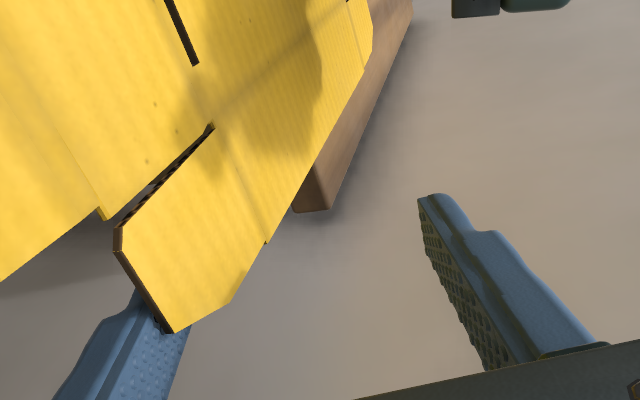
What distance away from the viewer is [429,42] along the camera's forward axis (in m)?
0.544

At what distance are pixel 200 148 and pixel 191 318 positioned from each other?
0.052 metres

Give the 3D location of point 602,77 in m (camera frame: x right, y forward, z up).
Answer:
(0.198, 0.326, 0.086)

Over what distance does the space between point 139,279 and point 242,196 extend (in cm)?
6.0

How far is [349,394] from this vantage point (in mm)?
166

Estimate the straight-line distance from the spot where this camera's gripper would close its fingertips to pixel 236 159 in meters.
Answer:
0.043

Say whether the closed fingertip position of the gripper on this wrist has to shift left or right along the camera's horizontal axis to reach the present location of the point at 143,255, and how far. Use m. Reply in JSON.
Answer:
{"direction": "left", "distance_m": 0.038}

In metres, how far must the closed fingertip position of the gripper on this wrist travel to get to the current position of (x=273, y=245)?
0.117

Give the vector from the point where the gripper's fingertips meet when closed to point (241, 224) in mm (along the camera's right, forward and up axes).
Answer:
(-22, 11, 8)

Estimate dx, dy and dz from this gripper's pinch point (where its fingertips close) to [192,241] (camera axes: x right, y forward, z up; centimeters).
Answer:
(-3.2, -1.7, 0.5)

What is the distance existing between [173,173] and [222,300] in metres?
0.042

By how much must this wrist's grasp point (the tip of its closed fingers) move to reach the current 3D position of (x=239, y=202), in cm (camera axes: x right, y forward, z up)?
(-2.3, 1.3, 1.6)

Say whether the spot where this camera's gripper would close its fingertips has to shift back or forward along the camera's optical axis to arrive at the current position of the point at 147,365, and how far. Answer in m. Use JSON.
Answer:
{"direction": "back", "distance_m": 0.039}

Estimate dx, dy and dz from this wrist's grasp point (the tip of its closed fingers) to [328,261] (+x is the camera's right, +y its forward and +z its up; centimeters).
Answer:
(1.0, 8.6, -1.4)

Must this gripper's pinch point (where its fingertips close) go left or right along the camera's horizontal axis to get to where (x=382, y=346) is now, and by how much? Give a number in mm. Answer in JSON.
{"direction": "right", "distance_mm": 29}

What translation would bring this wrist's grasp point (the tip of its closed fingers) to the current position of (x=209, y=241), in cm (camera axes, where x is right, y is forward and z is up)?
(-2.9, -0.9, 0.4)

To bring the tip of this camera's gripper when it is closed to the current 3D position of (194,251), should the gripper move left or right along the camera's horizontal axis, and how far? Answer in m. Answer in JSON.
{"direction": "left", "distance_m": 0.031}

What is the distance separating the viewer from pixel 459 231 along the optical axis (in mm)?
120

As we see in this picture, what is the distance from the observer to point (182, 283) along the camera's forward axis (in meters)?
0.128

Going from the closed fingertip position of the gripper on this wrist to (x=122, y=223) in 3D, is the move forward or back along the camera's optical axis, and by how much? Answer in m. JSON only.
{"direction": "back", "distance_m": 0.040}
